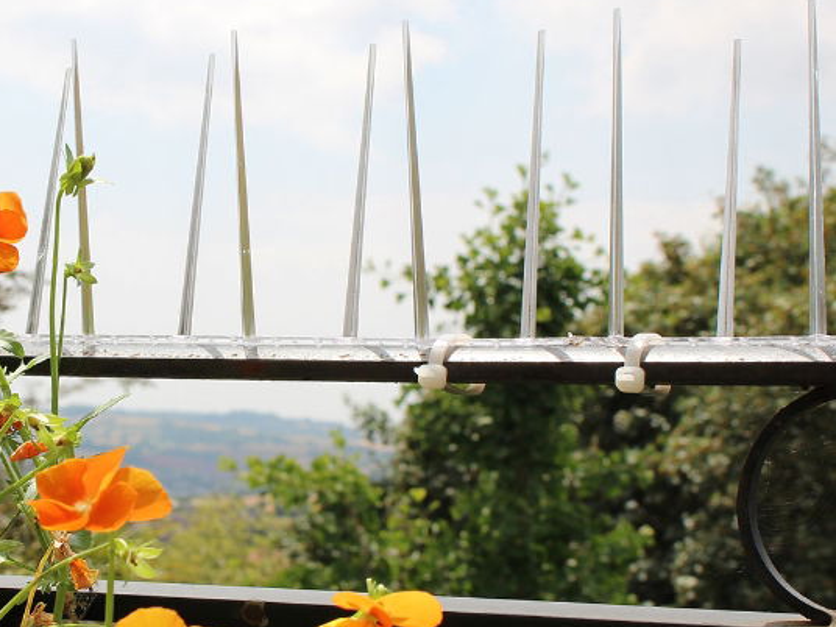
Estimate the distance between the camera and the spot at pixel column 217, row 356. 789 mm.
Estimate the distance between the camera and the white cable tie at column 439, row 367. 738 mm.
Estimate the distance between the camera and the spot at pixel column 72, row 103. 948 mm.
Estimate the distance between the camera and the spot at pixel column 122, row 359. 796 mm.
